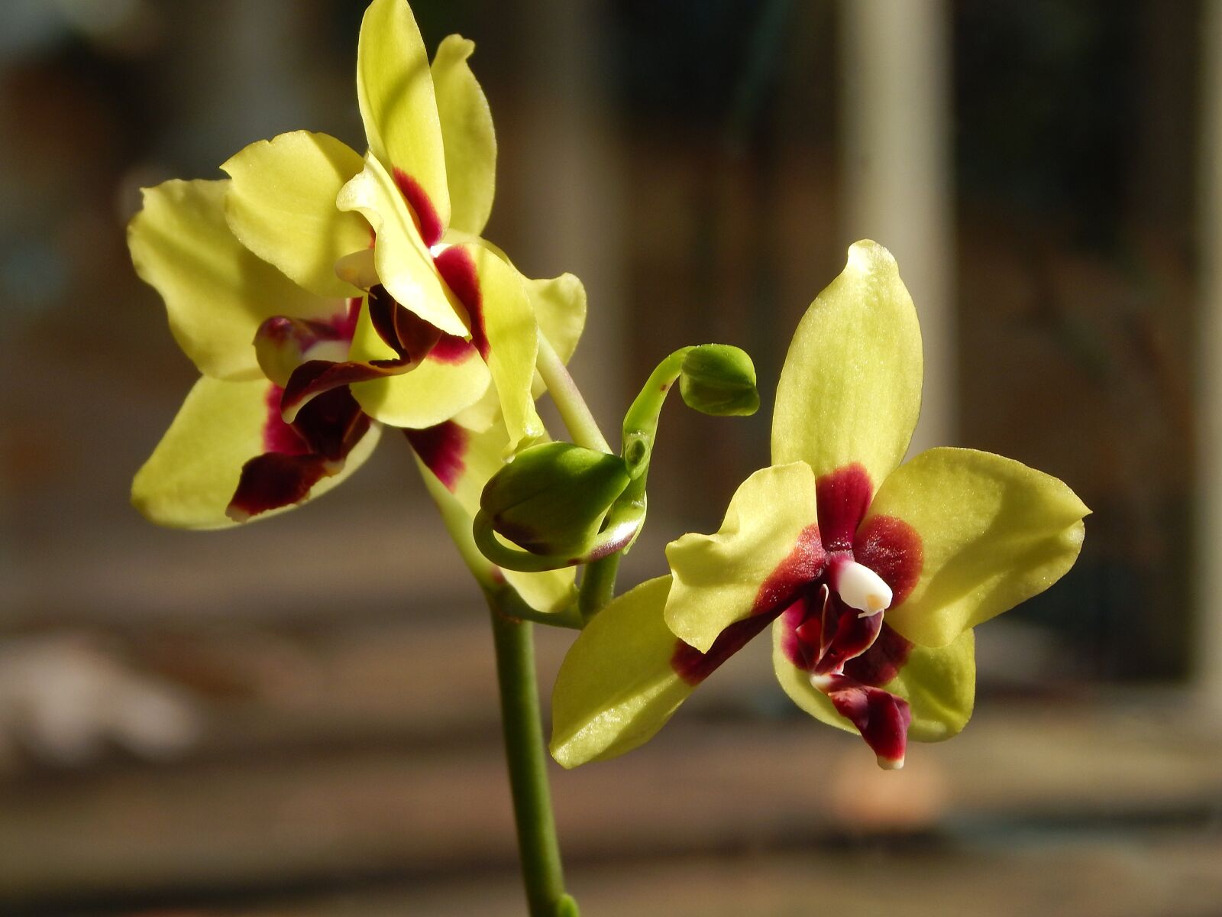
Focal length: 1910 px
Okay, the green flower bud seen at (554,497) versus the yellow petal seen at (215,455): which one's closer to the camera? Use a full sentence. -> Of the green flower bud seen at (554,497) and the yellow petal seen at (215,455), the one in front from the camera's view is the green flower bud.
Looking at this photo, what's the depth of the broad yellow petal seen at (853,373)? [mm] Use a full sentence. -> Relative to the camera, the broad yellow petal seen at (853,373) sits at a depth of 183 mm.
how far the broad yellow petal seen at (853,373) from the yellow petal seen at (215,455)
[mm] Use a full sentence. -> The segment joining the broad yellow petal seen at (853,373) and the yellow petal seen at (215,455) has a length of 76 mm.
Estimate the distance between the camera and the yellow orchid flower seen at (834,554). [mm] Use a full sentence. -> By my estimate, the yellow orchid flower seen at (834,554) is 189 mm from the camera.
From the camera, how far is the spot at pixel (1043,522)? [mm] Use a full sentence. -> Along the camera's viewing axis, the spot at pixel (1043,522) is 183 mm out.
